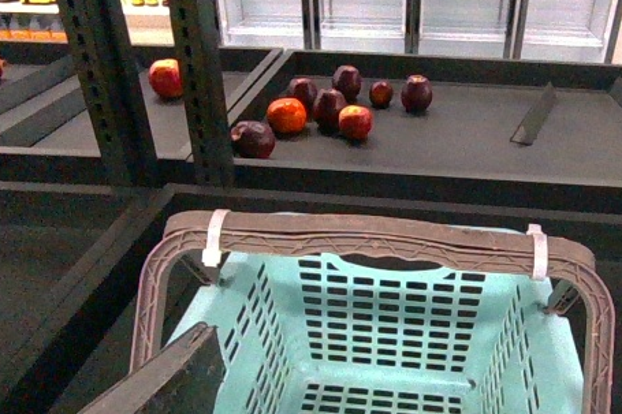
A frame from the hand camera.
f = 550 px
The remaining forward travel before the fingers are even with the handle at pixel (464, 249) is 0.197 m.
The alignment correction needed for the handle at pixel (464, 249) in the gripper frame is 0.036 m to the right and 0.106 m down.
